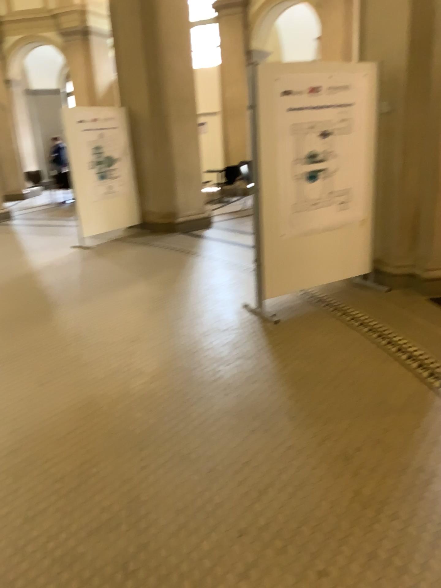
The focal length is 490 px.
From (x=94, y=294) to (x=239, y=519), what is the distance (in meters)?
3.32

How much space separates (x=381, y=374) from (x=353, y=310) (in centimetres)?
113

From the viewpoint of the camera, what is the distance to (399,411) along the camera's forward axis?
2639 mm

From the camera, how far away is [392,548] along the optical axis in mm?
1787

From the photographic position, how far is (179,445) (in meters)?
2.46

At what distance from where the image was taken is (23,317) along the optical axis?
172 inches

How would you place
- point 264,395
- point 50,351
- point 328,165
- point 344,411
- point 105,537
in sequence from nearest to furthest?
point 105,537, point 344,411, point 264,395, point 50,351, point 328,165

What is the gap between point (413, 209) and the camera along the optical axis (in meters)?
4.27

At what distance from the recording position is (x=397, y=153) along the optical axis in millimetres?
4207

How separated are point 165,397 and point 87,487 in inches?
31.7

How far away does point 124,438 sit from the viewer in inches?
100

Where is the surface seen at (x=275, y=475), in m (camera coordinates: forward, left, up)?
(2.20, -0.25, -0.83)

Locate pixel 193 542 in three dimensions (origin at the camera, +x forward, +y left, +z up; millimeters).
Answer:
(1866, 109, -960)

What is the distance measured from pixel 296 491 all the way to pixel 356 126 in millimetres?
3130

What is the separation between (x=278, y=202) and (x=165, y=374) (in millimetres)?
1642

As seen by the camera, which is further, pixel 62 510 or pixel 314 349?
pixel 314 349

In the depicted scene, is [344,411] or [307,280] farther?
[307,280]

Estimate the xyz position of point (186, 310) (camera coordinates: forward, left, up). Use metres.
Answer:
(4.35, 0.32, -0.16)

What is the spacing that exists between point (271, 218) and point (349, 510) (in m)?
2.40

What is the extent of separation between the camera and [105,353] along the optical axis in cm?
356

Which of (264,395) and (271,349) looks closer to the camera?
(264,395)

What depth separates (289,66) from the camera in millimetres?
3660

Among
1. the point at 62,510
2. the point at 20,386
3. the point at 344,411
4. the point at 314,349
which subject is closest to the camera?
the point at 62,510
